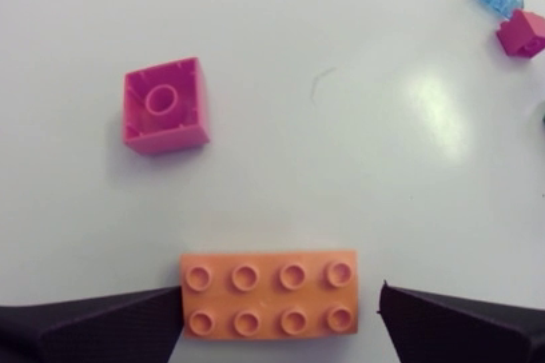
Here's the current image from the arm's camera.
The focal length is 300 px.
I'd like the real length of the long orange brick, please. I need it in inches.
=> 2.5in.
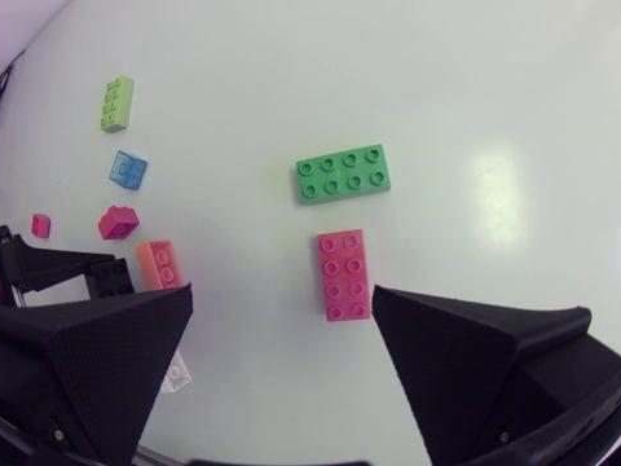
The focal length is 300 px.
I'd like the real length of the long green plastic brick at (x=347, y=174), please. I need it in inches.
=> 2.4in.
